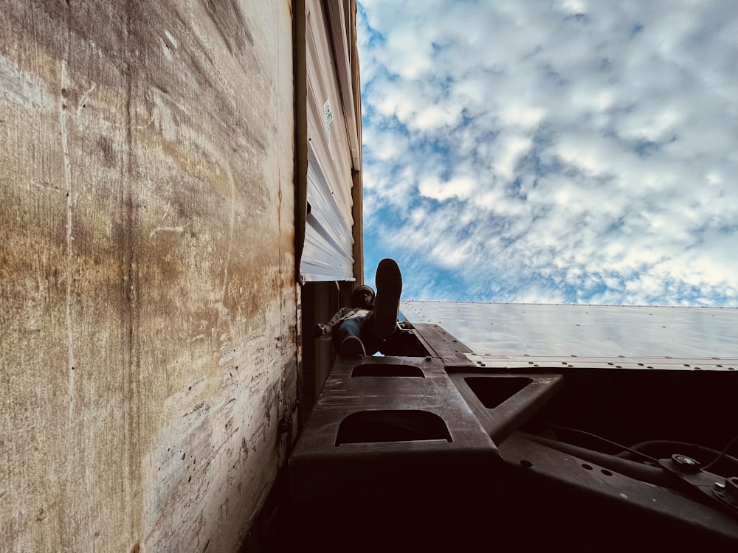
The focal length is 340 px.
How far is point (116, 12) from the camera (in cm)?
46.3
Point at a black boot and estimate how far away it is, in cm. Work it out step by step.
Pixel: (387, 298)
Edges: (383, 338), (390, 259)
Span in the image = sqrt((390 - 383)**2 + (338 - 259)**2) = 79 px
Physical span ~ 29.0 cm
Distance from the camera = focal length * physical span / span in the image = 340 * 29.0 / 79 = 124.8 cm
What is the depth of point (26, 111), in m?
0.392
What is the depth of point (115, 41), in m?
0.461
